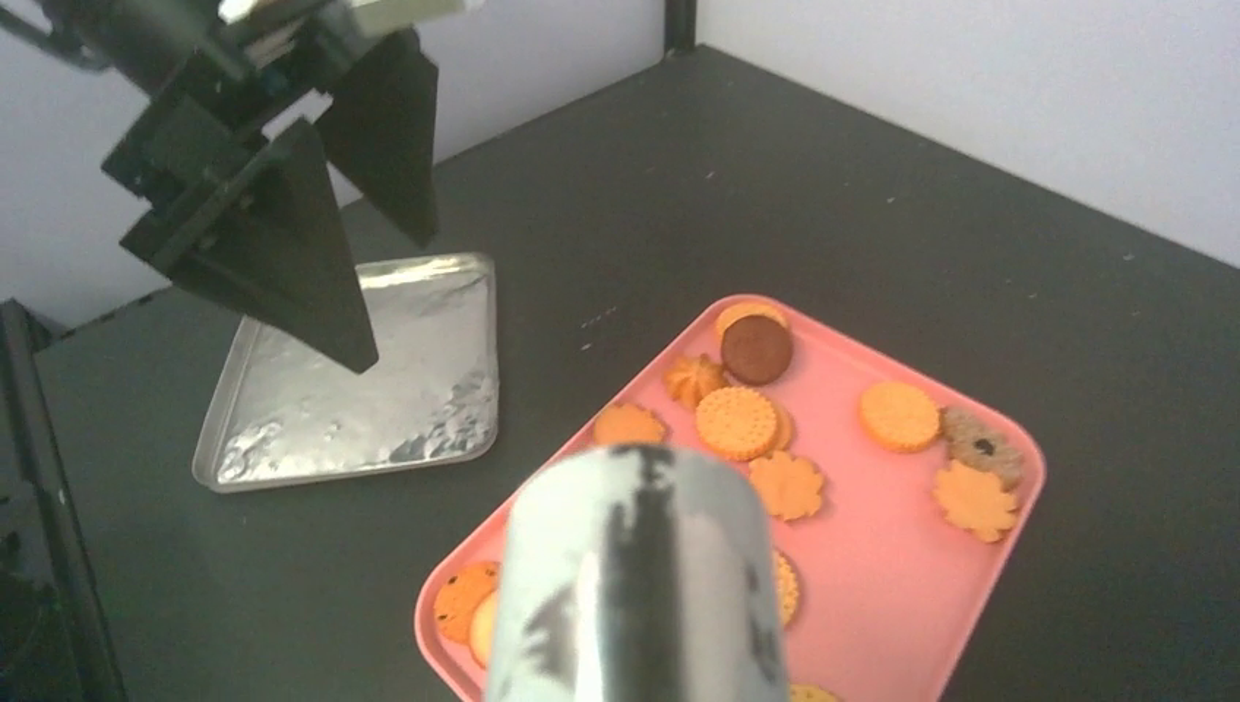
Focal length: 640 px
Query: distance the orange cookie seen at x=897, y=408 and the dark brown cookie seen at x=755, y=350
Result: 0.090 m
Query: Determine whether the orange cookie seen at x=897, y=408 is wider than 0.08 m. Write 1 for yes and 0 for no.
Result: 0
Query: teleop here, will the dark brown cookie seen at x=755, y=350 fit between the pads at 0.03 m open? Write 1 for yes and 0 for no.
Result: 0
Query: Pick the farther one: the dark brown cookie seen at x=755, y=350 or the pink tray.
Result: the dark brown cookie
